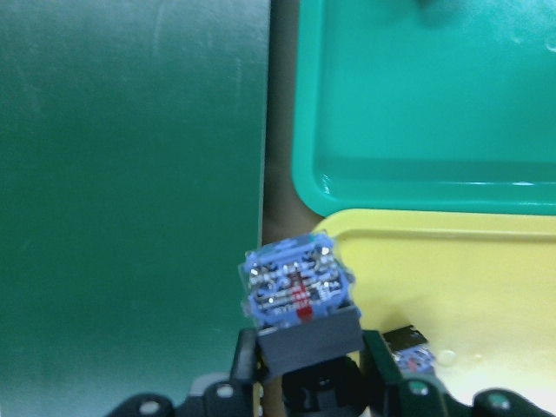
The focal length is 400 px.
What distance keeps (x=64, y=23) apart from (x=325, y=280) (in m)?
0.175

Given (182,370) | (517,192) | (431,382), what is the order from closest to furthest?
(431,382), (182,370), (517,192)

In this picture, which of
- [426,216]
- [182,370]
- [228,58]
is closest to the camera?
[228,58]

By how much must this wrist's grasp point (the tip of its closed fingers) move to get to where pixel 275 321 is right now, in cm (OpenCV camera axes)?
(-1.3, -2.1, -2.5)

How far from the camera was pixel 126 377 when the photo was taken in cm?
23.2

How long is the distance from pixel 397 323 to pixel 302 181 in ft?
0.477

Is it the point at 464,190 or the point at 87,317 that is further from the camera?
the point at 464,190

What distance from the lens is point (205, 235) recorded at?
22.2cm

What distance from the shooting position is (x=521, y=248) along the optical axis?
317 millimetres

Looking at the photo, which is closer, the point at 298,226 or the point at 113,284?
the point at 113,284

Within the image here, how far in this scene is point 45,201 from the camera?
20.8cm

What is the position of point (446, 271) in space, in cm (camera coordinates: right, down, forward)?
(12.8, 5.2, 31.4)

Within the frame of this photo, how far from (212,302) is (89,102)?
0.125 metres

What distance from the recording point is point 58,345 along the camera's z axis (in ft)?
0.734

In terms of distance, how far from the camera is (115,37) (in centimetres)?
19.7

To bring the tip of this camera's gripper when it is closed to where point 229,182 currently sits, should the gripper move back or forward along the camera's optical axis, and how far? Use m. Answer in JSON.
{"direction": "forward", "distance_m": 0.058}

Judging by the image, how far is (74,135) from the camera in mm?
204

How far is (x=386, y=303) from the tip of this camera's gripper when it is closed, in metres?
0.171

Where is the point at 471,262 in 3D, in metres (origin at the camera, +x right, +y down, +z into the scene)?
(0.148, 0.045, 0.315)

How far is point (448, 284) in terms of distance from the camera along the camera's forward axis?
1.040 ft

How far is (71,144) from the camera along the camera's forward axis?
20.5cm

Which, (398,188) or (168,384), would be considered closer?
(168,384)

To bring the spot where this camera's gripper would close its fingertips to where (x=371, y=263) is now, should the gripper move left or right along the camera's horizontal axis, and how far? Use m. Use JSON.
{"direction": "right", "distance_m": 0.057}

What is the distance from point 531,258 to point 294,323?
0.269 m

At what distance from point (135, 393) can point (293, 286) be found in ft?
0.511

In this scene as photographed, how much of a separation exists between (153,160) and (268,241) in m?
0.118

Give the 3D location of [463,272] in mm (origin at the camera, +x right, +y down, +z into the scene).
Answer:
(142, 52, 316)
